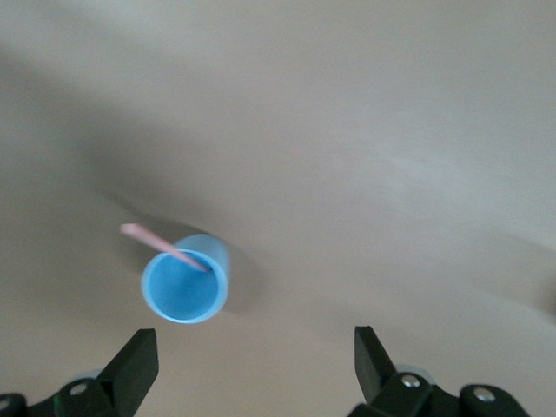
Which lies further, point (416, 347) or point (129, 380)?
point (416, 347)

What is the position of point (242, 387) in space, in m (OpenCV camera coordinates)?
(-0.053, 0.251, 0.472)

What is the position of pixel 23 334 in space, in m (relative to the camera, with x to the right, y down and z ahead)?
(-0.345, 0.168, 0.446)

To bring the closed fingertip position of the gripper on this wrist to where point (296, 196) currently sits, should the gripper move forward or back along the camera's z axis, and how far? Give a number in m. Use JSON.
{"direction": "forward", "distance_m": 0.253}

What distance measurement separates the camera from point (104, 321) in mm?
444

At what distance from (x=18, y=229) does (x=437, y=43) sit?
554mm

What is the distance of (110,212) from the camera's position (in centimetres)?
41.4

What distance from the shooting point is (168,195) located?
0.412m

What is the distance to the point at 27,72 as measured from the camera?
380 millimetres

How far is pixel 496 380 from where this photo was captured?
46.8cm

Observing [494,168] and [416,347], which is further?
[416,347]

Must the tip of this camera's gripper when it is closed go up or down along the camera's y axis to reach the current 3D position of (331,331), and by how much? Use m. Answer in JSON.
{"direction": "down", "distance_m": 0.105}

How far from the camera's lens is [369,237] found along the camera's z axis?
42.8cm

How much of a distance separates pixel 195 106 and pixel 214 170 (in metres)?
0.078

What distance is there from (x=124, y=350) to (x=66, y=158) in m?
0.356

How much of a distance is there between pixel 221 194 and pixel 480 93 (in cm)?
33.3

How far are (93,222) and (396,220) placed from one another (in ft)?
1.247

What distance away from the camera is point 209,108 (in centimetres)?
39.2

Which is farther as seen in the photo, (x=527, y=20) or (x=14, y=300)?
(x=14, y=300)

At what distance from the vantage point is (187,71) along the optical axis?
0.383 metres

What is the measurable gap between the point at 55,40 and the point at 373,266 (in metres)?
0.462

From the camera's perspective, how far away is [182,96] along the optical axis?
389mm

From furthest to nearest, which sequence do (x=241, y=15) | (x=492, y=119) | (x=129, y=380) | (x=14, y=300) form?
1. (x=14, y=300)
2. (x=492, y=119)
3. (x=241, y=15)
4. (x=129, y=380)

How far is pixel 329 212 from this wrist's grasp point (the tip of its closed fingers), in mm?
273

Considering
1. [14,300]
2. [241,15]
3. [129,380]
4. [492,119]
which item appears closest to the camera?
[129,380]

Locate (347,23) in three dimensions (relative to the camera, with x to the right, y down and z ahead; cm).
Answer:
(7.7, -21.1, 37.8)

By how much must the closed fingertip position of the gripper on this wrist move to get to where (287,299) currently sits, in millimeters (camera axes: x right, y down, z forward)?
(21, 59, 281)
